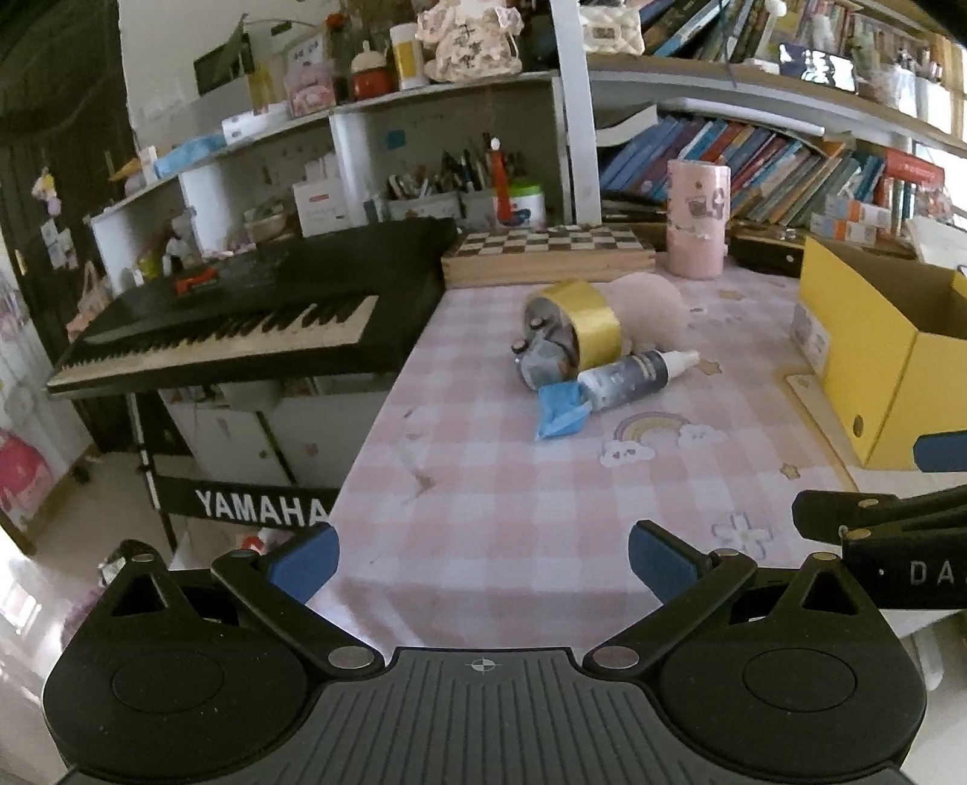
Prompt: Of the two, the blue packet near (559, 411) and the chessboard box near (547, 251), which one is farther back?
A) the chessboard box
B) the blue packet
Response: A

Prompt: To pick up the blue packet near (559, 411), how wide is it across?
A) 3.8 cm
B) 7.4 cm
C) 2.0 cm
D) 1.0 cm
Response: A

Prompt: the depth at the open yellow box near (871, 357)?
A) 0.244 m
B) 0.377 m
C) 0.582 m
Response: A

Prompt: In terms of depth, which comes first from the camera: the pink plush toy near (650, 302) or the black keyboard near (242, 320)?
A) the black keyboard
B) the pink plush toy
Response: B

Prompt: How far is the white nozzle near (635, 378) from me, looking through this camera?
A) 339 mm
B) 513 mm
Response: A

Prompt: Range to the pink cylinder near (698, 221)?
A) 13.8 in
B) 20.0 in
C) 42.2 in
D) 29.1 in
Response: B

